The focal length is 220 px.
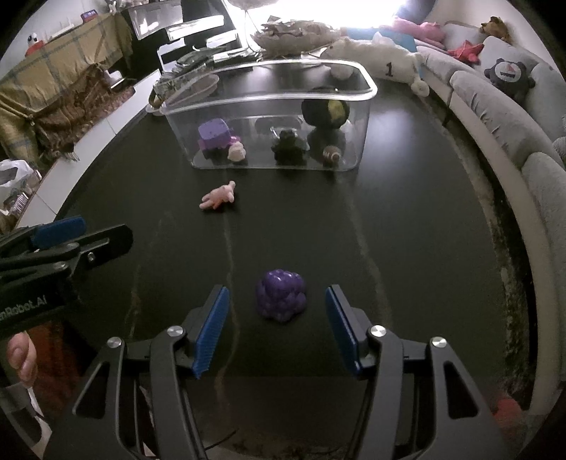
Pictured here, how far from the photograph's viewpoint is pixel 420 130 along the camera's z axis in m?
0.267

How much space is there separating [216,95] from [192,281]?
28.6cm

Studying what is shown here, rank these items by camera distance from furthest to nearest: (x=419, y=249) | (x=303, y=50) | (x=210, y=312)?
(x=303, y=50)
(x=419, y=249)
(x=210, y=312)

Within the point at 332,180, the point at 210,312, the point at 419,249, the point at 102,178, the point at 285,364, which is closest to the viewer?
the point at 210,312

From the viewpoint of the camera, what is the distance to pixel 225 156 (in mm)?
241

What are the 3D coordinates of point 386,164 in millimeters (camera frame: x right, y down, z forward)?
(131, -80, 230)

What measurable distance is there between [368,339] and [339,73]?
309mm

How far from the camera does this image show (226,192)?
213 millimetres

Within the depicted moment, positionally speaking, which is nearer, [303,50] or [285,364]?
[285,364]

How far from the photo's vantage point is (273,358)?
139mm

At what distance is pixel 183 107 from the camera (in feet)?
0.586

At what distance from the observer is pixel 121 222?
0.237m

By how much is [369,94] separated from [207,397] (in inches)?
11.01

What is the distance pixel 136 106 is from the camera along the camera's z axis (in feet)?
3.703

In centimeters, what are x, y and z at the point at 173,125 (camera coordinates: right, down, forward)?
(-11.7, -11.8, 20.4)

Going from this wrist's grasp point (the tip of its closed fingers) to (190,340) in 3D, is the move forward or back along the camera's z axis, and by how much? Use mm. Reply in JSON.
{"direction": "back", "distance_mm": 58}

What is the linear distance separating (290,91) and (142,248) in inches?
11.57

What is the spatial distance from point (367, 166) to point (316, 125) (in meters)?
0.086

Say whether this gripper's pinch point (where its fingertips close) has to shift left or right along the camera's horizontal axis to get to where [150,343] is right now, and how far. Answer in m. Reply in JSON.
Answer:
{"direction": "left", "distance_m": 0.054}

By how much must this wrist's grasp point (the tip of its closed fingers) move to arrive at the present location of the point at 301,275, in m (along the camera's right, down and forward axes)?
(0.018, 0.000, 0.043)

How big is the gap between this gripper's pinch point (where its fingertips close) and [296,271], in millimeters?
48

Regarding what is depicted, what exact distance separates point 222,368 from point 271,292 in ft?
0.245

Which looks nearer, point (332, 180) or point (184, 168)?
point (332, 180)

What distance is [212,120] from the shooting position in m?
0.194

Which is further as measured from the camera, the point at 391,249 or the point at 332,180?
the point at 332,180

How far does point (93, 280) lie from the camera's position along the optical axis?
0.193 m

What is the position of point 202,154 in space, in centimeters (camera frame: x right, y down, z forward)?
(-9.1, -9.2, 24.3)
